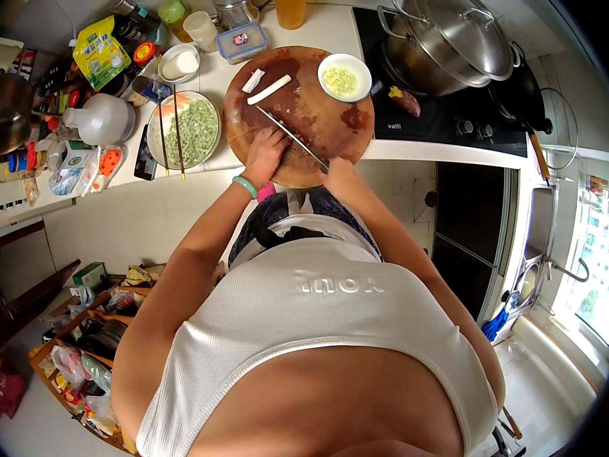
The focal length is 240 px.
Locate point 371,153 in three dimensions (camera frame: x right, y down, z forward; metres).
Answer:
(0.182, -0.199, 0.589)

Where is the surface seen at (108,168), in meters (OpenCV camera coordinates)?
(-0.587, -0.183, 0.506)

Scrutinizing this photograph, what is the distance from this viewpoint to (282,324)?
184 mm

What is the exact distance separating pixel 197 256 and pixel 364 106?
502mm

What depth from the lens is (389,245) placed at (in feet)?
1.28

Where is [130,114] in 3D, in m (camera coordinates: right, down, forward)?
(-0.482, -0.326, 0.465)

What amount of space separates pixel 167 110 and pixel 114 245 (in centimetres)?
141.5

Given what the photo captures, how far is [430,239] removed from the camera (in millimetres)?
1610

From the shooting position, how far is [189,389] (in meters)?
0.13

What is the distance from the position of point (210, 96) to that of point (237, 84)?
0.12 m

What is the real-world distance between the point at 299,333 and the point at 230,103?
0.53 meters

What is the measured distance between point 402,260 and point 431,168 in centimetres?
141.0

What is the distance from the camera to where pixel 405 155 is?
604 millimetres

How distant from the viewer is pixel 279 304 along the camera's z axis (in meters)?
0.20

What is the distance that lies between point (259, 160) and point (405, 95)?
1.368 feet

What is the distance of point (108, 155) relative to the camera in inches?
18.70

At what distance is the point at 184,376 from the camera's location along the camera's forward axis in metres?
0.14

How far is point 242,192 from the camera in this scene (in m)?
0.46
